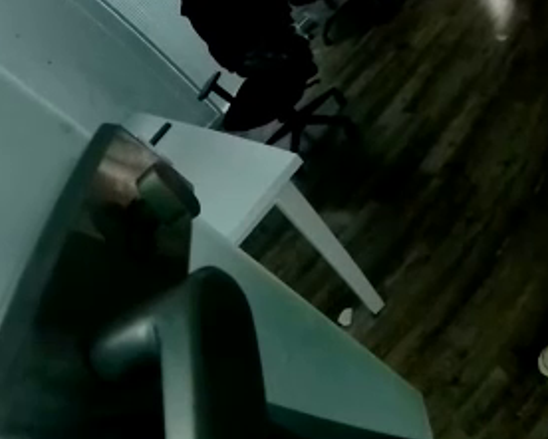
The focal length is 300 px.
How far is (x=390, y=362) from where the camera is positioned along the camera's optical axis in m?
0.905

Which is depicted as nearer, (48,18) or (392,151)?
(392,151)

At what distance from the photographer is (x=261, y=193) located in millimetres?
544

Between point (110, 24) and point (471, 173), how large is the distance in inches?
102.12

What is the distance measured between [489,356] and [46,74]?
3.006 m

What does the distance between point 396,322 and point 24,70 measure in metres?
2.838

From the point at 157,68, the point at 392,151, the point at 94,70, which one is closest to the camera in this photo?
the point at 392,151

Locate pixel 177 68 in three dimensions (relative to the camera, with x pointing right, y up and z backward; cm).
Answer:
(-78.7, 133.0, -239.5)

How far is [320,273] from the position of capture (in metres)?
1.270

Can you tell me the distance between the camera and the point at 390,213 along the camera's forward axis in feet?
4.006

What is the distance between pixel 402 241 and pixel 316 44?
84.44 inches

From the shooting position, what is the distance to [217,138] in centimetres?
79.1

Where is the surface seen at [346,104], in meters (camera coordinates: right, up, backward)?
(0.447, 0.697, -1.804)

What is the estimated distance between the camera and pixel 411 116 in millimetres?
1425

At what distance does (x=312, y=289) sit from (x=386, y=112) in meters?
1.003

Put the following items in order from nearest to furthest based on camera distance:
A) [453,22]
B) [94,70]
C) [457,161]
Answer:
[457,161]
[453,22]
[94,70]

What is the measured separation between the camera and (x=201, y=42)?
240.5cm

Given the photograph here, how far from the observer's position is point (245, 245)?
65.13 inches

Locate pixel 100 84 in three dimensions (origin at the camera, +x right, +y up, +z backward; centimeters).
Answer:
(-134.8, 113.6, -208.1)

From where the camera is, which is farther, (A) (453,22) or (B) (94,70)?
(B) (94,70)

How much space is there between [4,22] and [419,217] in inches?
116.00

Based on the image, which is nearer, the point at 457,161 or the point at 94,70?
the point at 457,161

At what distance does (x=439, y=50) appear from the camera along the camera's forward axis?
1.548 metres
